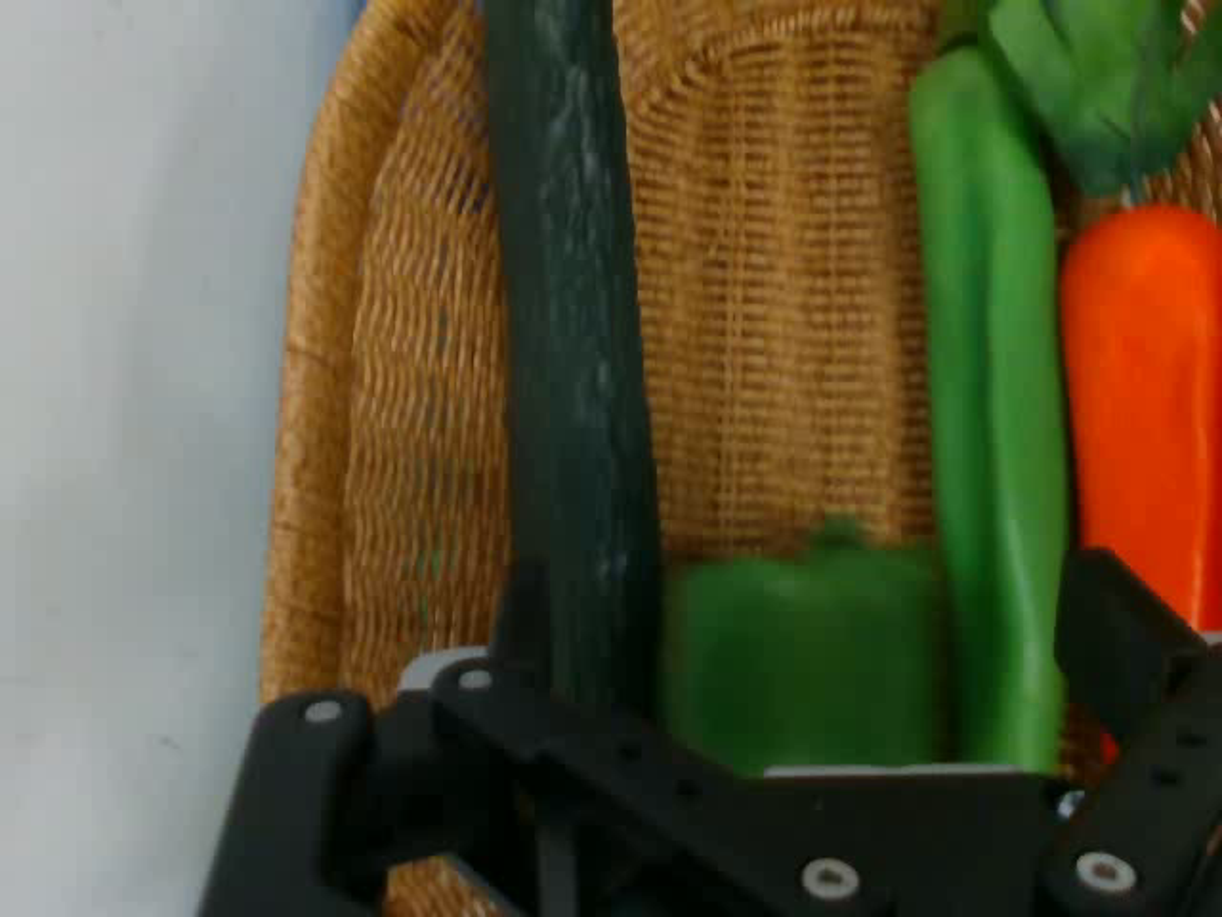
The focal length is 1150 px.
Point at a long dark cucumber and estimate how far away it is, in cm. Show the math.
Location: (569, 383)
Edges: (510, 360), (640, 353)
Apparent span = √((640 - 510)² + (360 - 353)²) = 130 px
True span ≈ 3.3 cm
Distance = focal length × true span / apparent span = 1150 × 3.3 / 130 = 29.2 cm
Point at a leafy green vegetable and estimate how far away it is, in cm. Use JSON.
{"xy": [1108, 79], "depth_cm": 27.8}
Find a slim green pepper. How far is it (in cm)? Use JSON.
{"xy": [991, 383], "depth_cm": 28.7}
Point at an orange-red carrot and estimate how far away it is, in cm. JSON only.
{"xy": [1146, 402], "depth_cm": 27.2}
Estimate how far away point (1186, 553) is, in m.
0.267
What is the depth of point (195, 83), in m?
0.375
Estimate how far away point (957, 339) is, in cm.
29.6
